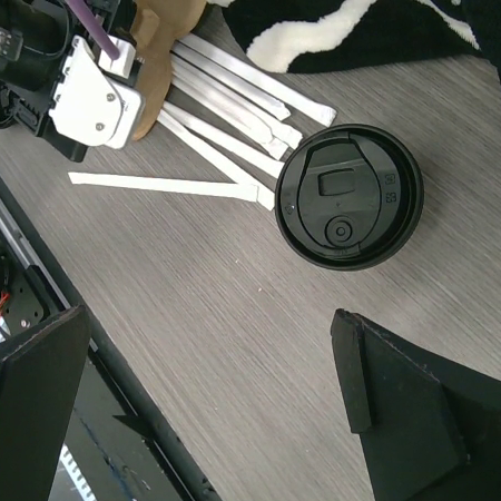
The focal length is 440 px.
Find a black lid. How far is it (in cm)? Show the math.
Pixel: (349, 186)
Edges: (276, 197), (422, 197)
Size in the image = 422 - 276 = 146 px
Actual size ~ 8.3 cm
Distance = focal length * actual size / size in the image = 440 * 8.3 / 146 = 25.0 cm
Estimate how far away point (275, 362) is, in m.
0.388
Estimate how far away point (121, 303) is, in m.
0.477
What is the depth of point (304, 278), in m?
0.373
